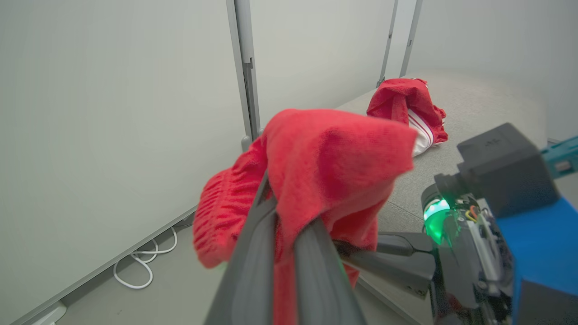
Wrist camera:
more remote of the point at column 395, row 84 and the point at column 266, row 82:
the point at column 266, row 82
camera-to-point at column 87, row 169 distance:
476 mm
camera-nearest of the point at column 86, row 166 and the point at column 459, row 23:
the point at column 86, row 166
the point at column 153, row 281 range from camera:
610 mm
the point at column 153, row 281 to the point at column 266, row 82 dist:
708 mm
viewer distance to the point at column 75, row 196:
475 mm
point-to-point distance the point at column 86, row 166–the point at column 459, row 23:
1574 mm
